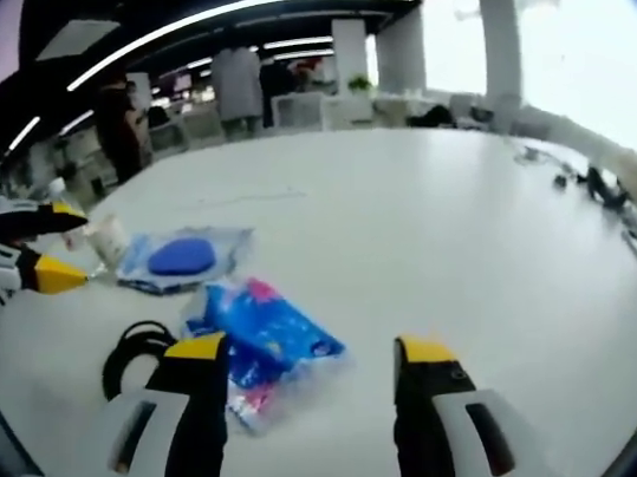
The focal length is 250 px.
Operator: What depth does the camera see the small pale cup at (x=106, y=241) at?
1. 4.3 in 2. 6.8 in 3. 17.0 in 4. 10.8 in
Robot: 4
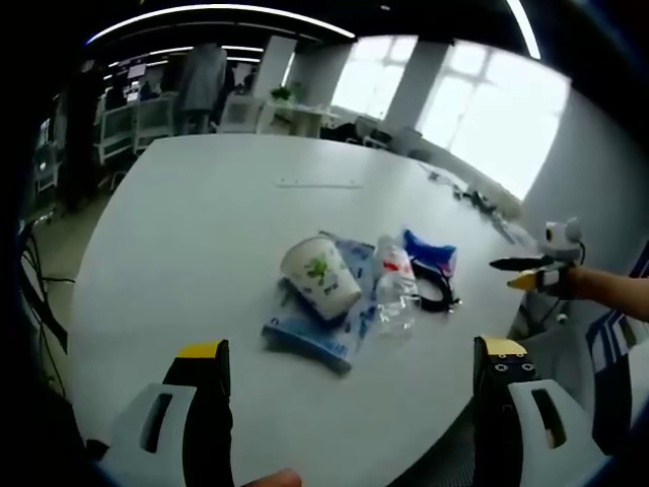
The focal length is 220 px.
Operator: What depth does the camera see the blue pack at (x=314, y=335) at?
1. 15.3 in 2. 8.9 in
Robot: 2
